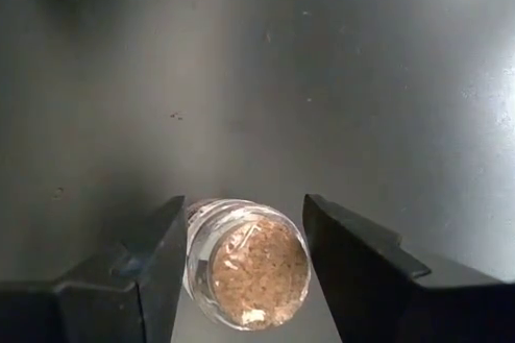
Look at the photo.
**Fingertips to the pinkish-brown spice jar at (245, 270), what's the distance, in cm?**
Something like 1.8 centimetres.

